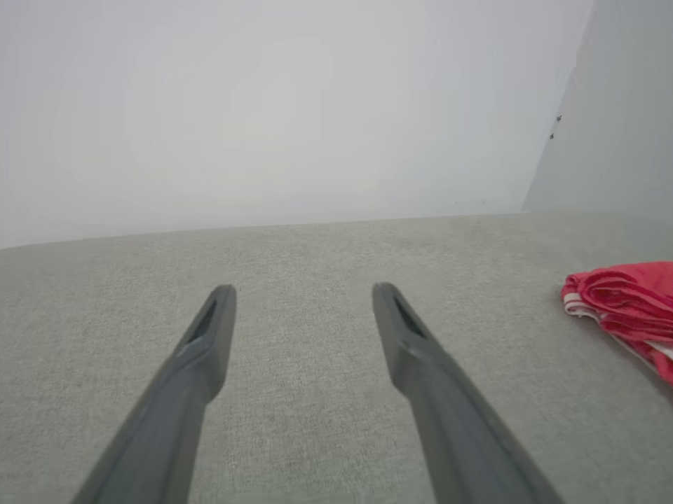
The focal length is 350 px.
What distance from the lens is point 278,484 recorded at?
0.185 m

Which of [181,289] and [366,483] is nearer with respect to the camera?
[366,483]

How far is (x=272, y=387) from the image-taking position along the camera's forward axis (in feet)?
0.763

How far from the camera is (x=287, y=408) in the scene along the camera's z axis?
8.68 inches

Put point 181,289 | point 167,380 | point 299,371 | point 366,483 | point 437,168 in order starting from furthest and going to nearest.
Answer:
point 437,168 > point 181,289 > point 299,371 > point 366,483 > point 167,380

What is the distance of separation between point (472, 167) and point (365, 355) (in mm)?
592

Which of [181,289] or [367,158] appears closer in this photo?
[181,289]

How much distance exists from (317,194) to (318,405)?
46.5 centimetres

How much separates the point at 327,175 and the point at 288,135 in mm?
103

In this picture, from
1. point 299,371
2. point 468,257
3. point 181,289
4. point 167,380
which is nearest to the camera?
point 167,380

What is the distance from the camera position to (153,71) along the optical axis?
18.11 inches

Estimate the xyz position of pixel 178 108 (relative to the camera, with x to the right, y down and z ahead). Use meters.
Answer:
(-0.239, -0.218, 0.495)

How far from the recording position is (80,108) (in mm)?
451

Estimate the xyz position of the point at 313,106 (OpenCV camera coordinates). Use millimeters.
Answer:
(-38, -242, 560)

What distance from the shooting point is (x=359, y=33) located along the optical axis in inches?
20.79

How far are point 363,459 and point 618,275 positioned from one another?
254 millimetres

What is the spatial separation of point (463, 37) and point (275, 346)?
1.986 ft

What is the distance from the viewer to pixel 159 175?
0.531 meters

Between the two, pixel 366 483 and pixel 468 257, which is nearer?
pixel 366 483

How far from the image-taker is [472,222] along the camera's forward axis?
50.1 centimetres

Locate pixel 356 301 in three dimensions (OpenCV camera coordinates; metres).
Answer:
(0.017, 0.044, 0.315)

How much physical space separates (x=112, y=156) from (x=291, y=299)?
401mm

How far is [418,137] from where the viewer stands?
654 mm
